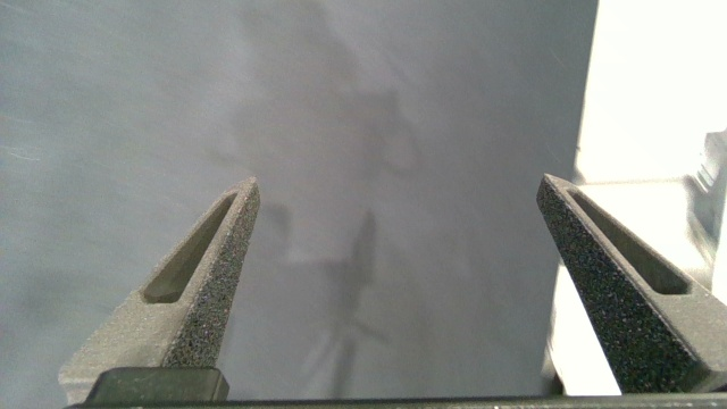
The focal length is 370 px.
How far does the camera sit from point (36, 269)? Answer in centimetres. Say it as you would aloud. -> Twenty-four centimetres
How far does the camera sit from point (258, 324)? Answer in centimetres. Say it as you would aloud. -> Twenty-eight centimetres
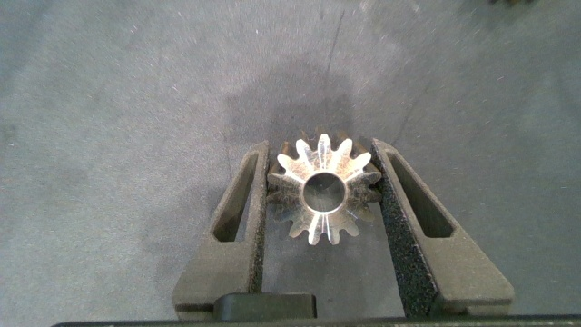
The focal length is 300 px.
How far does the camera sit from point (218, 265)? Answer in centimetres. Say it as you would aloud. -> Seven centimetres
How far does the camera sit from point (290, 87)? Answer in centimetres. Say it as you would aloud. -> Fourteen centimetres
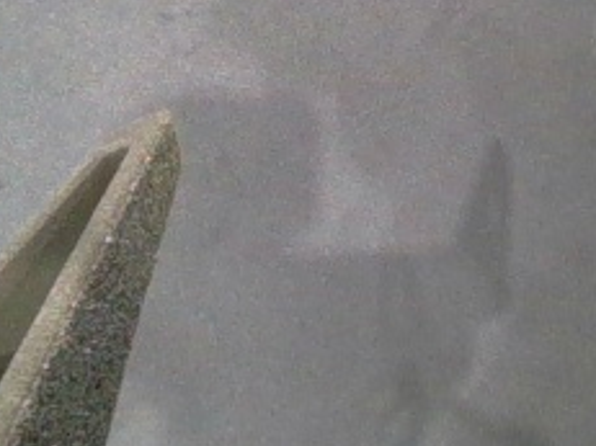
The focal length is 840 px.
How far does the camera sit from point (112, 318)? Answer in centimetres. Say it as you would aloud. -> Ten centimetres
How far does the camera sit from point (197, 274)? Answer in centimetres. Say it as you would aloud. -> Twenty-seven centimetres
